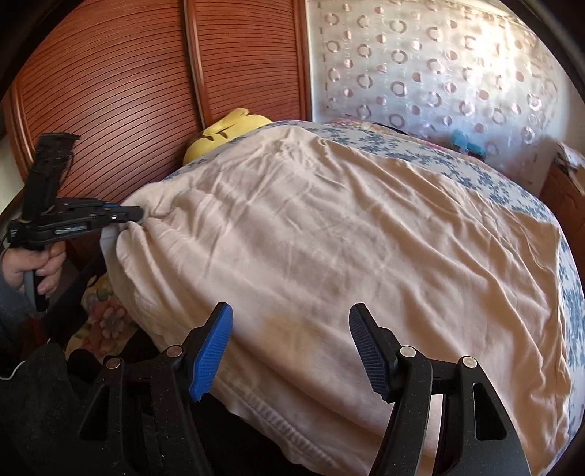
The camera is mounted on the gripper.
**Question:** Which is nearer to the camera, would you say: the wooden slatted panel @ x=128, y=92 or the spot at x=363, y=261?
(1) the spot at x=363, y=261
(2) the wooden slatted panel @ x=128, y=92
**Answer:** 1

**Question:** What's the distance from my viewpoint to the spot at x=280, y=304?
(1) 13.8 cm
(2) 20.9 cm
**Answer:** 1

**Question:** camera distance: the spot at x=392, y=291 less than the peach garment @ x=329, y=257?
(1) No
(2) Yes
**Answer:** 2

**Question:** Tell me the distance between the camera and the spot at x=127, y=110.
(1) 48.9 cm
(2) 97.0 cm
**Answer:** 1

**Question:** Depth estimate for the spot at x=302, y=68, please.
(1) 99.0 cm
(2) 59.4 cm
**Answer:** 1

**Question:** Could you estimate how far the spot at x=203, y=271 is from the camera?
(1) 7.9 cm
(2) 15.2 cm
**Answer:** 2

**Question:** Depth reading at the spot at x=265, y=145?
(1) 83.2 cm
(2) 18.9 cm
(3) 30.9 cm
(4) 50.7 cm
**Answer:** 3

